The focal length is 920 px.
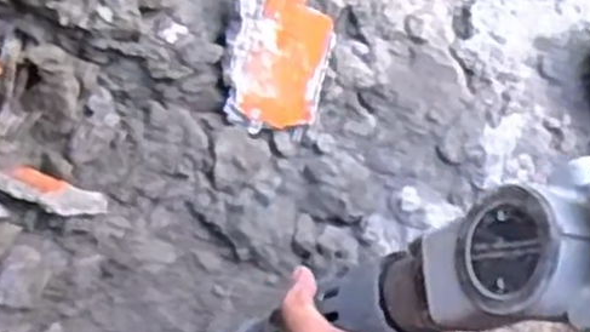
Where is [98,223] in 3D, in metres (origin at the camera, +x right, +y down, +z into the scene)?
(-0.157, 0.046, 0.758)

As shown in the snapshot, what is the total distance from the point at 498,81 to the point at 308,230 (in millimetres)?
214

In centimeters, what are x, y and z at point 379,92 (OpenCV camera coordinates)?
(7.5, -6.4, 80.9)

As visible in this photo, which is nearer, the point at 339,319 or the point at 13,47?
the point at 339,319

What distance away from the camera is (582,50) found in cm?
82.4

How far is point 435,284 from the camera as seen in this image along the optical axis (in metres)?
0.500

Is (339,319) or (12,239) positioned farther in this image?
(12,239)

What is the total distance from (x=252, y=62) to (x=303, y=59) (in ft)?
0.143

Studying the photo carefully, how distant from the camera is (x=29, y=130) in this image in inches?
30.89

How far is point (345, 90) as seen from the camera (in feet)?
2.656

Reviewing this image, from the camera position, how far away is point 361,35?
80.4 cm

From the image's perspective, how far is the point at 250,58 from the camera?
0.758m

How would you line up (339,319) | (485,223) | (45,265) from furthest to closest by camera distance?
(45,265) → (339,319) → (485,223)

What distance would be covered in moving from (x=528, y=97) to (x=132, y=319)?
0.387m

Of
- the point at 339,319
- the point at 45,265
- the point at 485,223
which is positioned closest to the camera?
the point at 485,223

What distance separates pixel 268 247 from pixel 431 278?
0.921ft

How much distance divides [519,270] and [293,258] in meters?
0.342

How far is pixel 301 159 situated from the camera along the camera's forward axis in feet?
2.657

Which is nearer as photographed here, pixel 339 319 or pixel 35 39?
pixel 339 319

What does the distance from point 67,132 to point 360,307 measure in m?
0.323

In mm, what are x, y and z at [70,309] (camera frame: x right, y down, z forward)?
(-178, 115, 752)

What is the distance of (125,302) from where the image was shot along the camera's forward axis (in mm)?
761

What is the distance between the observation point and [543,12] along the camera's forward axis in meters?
0.833
